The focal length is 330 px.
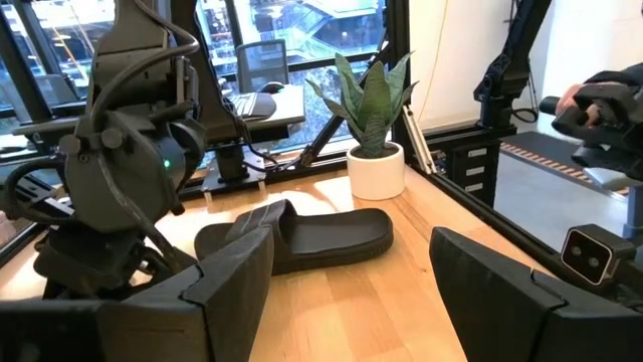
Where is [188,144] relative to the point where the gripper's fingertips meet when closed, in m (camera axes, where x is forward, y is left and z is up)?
(0.179, 0.131, 0.055)

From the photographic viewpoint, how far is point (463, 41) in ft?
9.598

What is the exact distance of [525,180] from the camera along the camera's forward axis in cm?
233.6

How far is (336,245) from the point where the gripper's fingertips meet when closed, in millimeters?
295

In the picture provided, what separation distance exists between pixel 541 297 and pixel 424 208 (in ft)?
1.515

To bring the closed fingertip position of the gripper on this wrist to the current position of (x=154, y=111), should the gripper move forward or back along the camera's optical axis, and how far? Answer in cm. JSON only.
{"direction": "forward", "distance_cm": 15.3}

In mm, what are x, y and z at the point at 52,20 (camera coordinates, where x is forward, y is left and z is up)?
(2657, 2242, 1351)

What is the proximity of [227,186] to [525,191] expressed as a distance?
86.05 inches

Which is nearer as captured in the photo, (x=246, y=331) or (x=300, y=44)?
(x=246, y=331)

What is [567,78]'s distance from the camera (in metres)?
2.803

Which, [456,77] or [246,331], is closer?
[246,331]

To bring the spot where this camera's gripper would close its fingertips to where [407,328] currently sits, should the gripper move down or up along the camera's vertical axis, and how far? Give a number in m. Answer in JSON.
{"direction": "down", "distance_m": 0.118}

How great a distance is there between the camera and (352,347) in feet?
0.978

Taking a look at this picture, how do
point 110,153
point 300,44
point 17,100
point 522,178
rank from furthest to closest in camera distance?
point 300,44, point 522,178, point 17,100, point 110,153

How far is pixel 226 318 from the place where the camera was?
0.067m

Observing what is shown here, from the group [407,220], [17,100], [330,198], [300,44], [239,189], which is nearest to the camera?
[407,220]

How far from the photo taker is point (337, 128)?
2.085 feet

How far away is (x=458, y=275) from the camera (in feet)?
0.286

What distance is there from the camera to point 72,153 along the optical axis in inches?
8.22

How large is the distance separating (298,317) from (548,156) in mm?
3028

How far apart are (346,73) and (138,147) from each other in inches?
16.08

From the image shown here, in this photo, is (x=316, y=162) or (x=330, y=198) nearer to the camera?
(x=330, y=198)

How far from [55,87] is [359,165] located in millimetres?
3438

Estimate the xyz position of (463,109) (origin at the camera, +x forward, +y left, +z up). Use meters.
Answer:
(3.176, -1.365, 0.739)

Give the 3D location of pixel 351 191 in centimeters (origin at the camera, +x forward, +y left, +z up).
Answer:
(59.2, -4.8, -1.3)

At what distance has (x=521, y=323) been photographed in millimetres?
64

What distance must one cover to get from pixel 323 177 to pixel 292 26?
270.4 centimetres
